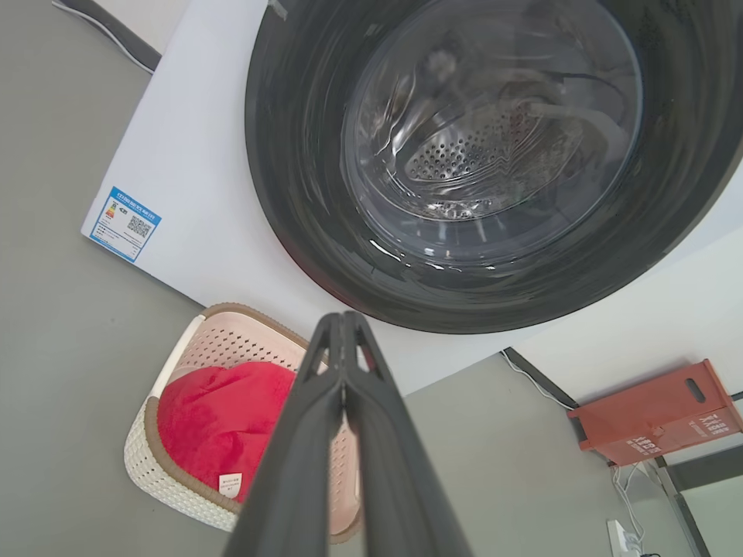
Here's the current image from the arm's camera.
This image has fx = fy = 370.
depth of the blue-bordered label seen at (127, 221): 49.5 cm
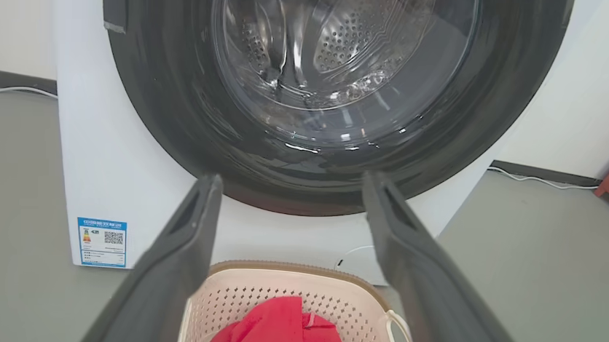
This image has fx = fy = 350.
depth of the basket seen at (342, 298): 52.4 cm
